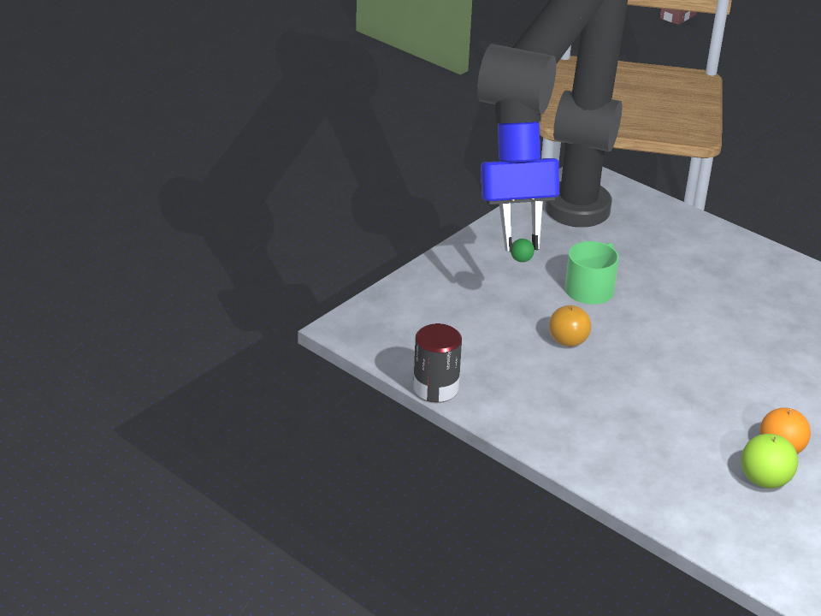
Using depth, how far is the ball seen at (x=522, y=250) from the mug seen at (x=592, y=272)?
A: 0.38 m
B: 0.13 m
C: 0.27 m
D: 0.19 m
Answer: D: 0.19 m
Find the depth of the ball seen at (x=522, y=250).
A: 2.38 m
B: 1.69 m
C: 4.73 m
D: 3.36 m
Answer: A: 2.38 m
Distance of the can seen at (x=437, y=363) from camera < 1 m?
A: No
B: Yes
Answer: A: No
What is the true 3D distance from the can seen at (x=437, y=363) to pixel (x=446, y=456)?
A: 0.95 m
B: 0.44 m
C: 0.10 m
D: 0.21 m
Answer: A: 0.95 m
Tell me the distance from the camera to pixel (x=446, y=456).
A: 3.19 m
B: 6.55 m
C: 13.47 m
D: 1.55 m
Answer: A: 3.19 m
Is the separation between the mug seen at (x=592, y=272) and the camera under 2 m?
A: No
B: Yes
Answer: A: No
In terms of depth, which comes first from the camera: pixel (x=801, y=80) or pixel (x=584, y=324)?
A: pixel (x=584, y=324)
B: pixel (x=801, y=80)
Answer: A: pixel (x=584, y=324)
Checking: how far is pixel (x=758, y=442) from my camera right now?
A: 2.15 m
B: 3.30 m
Answer: A: 2.15 m
